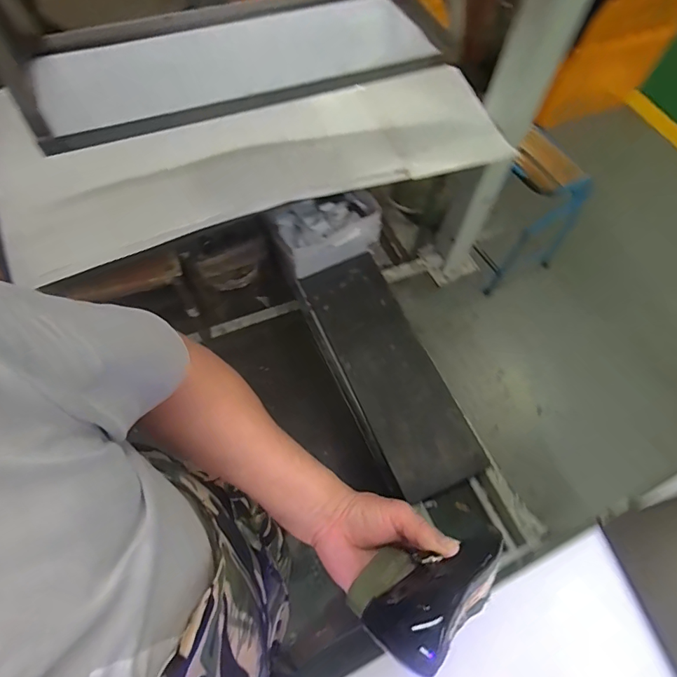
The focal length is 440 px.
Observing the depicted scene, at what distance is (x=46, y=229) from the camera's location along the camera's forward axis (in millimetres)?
1047

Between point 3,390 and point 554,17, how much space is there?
1.31 m

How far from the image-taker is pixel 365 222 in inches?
52.62

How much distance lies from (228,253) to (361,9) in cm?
81.3

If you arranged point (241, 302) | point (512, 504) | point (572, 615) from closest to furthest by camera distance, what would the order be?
point (572, 615) → point (512, 504) → point (241, 302)

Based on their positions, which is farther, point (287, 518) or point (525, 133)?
point (525, 133)

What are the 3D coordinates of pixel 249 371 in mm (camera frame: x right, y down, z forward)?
(-322, 118, 1593)

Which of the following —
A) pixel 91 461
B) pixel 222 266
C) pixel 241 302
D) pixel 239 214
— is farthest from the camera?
pixel 241 302

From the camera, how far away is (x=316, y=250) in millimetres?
1339

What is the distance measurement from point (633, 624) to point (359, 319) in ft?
3.09

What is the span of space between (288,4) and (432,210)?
879 millimetres

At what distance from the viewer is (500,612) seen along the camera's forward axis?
62.5 centimetres

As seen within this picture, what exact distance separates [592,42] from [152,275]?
2.33m

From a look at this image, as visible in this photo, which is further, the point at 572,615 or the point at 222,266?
the point at 222,266

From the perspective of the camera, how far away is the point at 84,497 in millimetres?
200

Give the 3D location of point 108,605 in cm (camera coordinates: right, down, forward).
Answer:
(-9.9, 11.5, 19.0)

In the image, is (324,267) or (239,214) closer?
(239,214)

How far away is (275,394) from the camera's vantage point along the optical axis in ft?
5.20

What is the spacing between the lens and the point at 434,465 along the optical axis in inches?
46.64

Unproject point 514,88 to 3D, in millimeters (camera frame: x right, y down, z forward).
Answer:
(470, -666, 1180)

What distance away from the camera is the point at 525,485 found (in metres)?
1.50

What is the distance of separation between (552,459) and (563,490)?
4.16 inches

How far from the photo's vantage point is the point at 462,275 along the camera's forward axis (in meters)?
1.83
